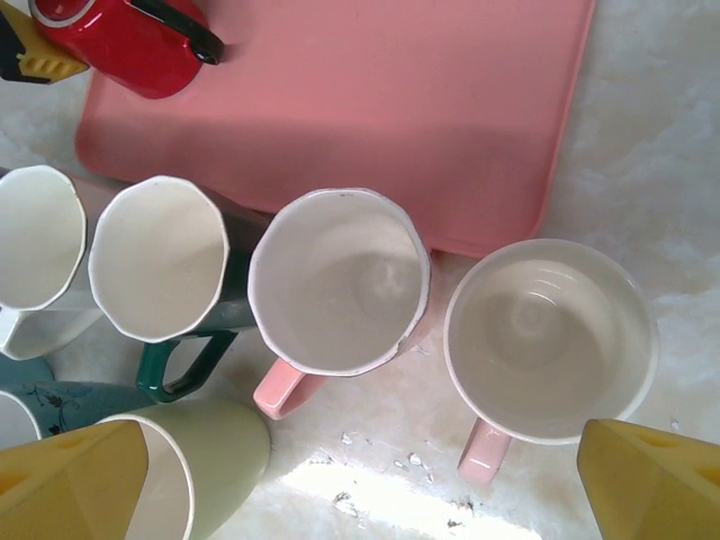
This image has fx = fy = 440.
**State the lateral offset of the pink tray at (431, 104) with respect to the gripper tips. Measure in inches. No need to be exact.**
Estimate: 2 inches to the right.

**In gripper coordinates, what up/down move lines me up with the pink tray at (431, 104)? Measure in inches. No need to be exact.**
Move 2 inches up.

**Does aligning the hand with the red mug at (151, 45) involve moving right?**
No

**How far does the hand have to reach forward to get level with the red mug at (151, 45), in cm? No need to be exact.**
29 centimetres.

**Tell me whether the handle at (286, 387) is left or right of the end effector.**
Easy: left.

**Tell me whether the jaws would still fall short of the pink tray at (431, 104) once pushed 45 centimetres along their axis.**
No

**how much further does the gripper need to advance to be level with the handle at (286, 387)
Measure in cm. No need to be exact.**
Something like 9 centimetres.

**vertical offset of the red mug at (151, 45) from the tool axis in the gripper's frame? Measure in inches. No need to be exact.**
Move the gripper 3 inches up.

